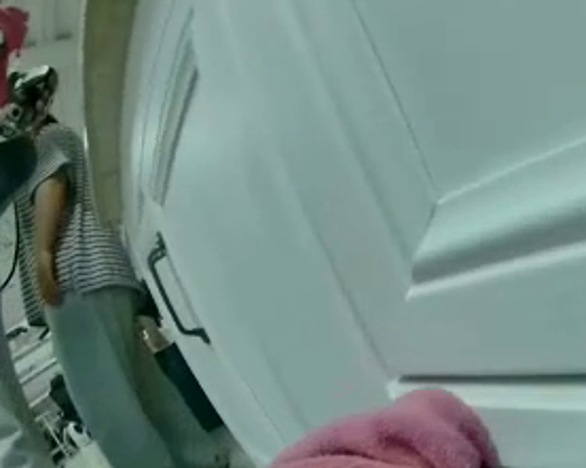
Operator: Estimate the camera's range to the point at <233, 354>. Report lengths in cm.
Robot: Roughly 29.4 centimetres
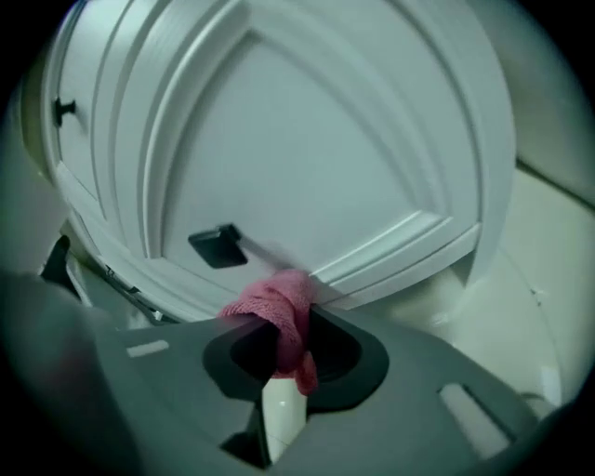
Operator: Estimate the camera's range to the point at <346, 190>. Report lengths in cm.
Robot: Roughly 7.6 centimetres
